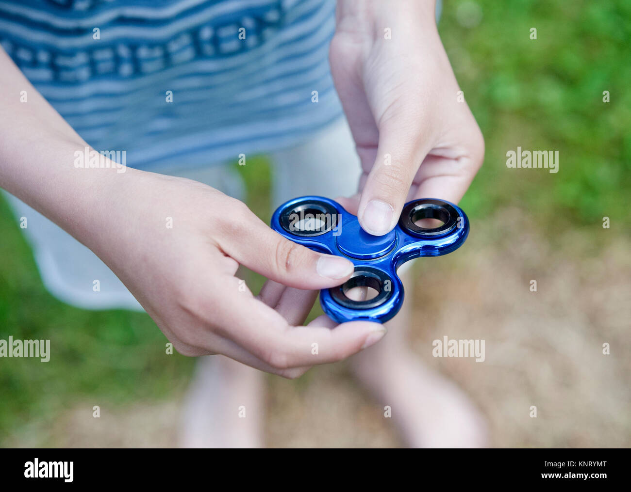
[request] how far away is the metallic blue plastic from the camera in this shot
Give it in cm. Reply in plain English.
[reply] The distance from the camera to the metallic blue plastic is 33.7 cm.
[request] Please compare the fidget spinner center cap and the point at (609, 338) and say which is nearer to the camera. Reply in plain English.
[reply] Measured from the camera, the closer of the fidget spinner center cap and the point at (609, 338) is the fidget spinner center cap.
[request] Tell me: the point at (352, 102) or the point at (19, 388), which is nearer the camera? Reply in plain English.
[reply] In this photo, of the point at (352, 102) and the point at (19, 388), the one closer to the camera is the point at (352, 102).
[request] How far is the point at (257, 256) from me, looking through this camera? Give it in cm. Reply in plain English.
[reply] From the lens, the point at (257, 256) is about 31.3 cm away.
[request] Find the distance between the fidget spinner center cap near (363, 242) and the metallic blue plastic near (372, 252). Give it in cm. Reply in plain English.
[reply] The direct distance between the fidget spinner center cap near (363, 242) and the metallic blue plastic near (372, 252) works out to 0.6 cm.
